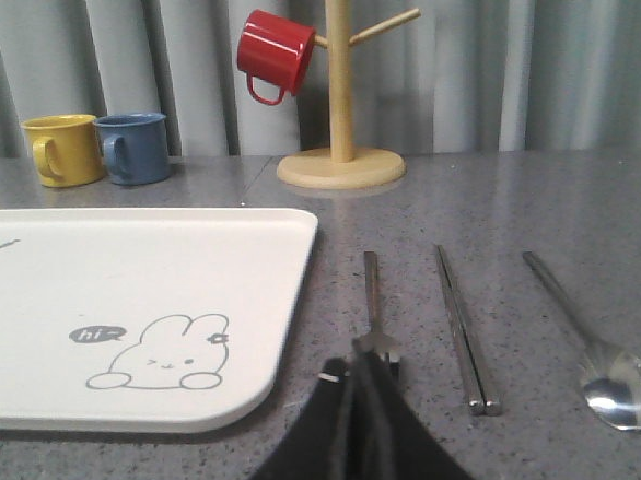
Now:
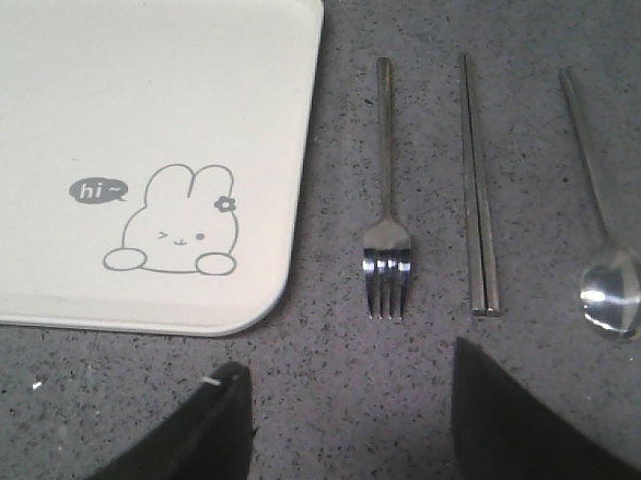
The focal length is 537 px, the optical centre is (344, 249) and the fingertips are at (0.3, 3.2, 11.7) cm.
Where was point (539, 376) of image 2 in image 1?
[556, 466]
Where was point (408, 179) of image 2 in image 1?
[395, 319]
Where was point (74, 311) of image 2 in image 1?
[43, 419]
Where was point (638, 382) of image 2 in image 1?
out of view
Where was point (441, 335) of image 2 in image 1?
[440, 433]
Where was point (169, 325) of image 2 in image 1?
[140, 428]
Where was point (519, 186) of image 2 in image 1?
[501, 321]
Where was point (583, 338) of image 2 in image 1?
[596, 431]
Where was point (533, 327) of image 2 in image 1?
[539, 423]
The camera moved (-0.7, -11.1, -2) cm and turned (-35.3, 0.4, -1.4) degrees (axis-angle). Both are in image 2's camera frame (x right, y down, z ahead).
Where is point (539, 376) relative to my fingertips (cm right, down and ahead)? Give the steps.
Match in image 1: (556, 466)
Lens distortion: small
Without the rotation = (556, 466) rotated by (35.3, -0.4, 1.4) degrees = (540, 127)
Shift in y = 127 - 376 = -249 px
Pixels from centre = 127 - 249 = -122 px
Depth = (focal length · move down - pixels from centre · move ahead) / shift = (537 · (-11.1) - (-122) · (-2)) / (-249) = (-5960.7 - 244) / (-249) = -6204.7 / (-249) = 24.9 cm
Right of the camera = (x - centre x) · depth / focal length = (539 - 344) · 24.9 / 537 = 9.0 cm
Down from the camera = (y - centre y) · depth / focal length = (376 - 249) · 24.9 / 537 = 5.9 cm
From the fingertips = (right, down, depth) - fingertips = (9.0, 5.9, 24.9) - (0.3, 3.2, 11.7) = (8.7, 2.7, 13.2) cm
If I closed now, would that point be between the fingertips? no
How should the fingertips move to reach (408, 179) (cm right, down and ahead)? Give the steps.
Match in image 1: (395, 319)
Lens distortion: small
Without the rotation = (395, 319) rotated by (35.3, -0.4, 1.4) degrees = (400, -33)
Shift in y = -33 - 179 = -212 px
Pixels from centre = -33 - 249 = -282 px
Depth = (focal length · move down - pixels from centre · move ahead) / shift = (537 · (-11.1) - (-282) · (-2)) / (-212) = (-5960.7 - 564) / (-212) = -6524.7 / (-212) = 30.8 cm
Right of the camera = (x - centre x) · depth / focal length = (408 - 344) · 30.8 / 537 = 3.7 cm
Down from the camera = (y - centre y) · depth / focal length = (179 - 249) · 30.8 / 537 = -4.0 cm
From the fingertips = (right, down, depth) - fingertips = (3.7, -4.0, 30.8) - (0.3, 3.2, 11.7) = (3.4, -7.2, 19.1) cm
If I closed now, would that point be between the fingertips? no
